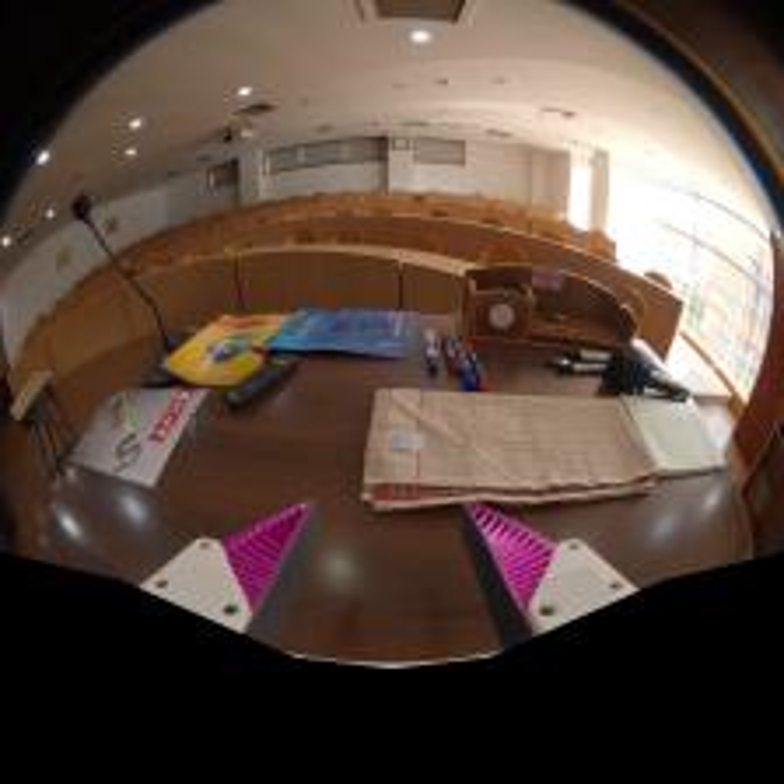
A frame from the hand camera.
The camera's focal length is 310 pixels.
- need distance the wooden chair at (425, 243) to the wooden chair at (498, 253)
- Approx. 62.7 centimetres.
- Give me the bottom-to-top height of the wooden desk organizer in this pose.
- Approx. 12.8 centimetres.
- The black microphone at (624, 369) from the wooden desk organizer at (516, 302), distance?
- Approx. 24.4 centimetres.
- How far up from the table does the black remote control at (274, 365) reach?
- Approx. 2.0 centimetres.
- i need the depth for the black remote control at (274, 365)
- Approx. 48.5 centimetres.
